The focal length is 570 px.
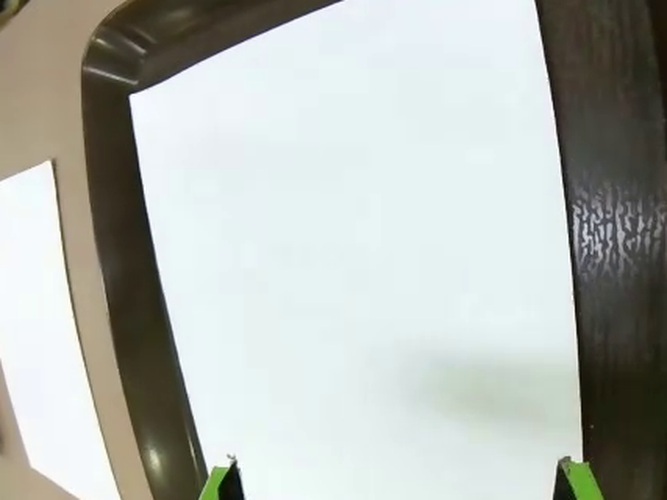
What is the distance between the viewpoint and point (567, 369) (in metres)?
0.171

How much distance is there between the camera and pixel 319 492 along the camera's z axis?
25.2 cm

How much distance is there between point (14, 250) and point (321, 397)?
0.346m

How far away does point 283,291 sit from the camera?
0.243m

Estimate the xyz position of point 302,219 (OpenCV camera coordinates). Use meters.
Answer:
(-0.013, -0.013, 0.231)

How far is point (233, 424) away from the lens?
280mm

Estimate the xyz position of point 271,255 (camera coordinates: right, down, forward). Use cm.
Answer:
(-2.7, 0.2, 24.4)

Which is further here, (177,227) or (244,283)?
(177,227)

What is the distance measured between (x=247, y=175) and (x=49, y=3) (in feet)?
0.851

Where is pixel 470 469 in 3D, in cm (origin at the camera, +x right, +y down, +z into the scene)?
(5.2, 8.3, 19.9)

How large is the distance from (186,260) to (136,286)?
38 millimetres

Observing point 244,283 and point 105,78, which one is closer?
point 244,283

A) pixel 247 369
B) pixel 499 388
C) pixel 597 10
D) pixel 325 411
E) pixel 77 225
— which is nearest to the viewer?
pixel 597 10

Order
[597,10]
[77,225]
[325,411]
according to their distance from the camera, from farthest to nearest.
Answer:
[77,225] → [325,411] → [597,10]

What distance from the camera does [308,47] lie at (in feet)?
0.711

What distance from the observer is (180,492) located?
306 millimetres

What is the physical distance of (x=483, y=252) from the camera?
0.185 metres

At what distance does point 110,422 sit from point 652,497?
35.7cm

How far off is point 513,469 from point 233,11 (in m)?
0.223

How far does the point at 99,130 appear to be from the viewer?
0.281 m

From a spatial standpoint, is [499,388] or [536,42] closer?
[536,42]

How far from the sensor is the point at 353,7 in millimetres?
201

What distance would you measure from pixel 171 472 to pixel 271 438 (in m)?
0.085
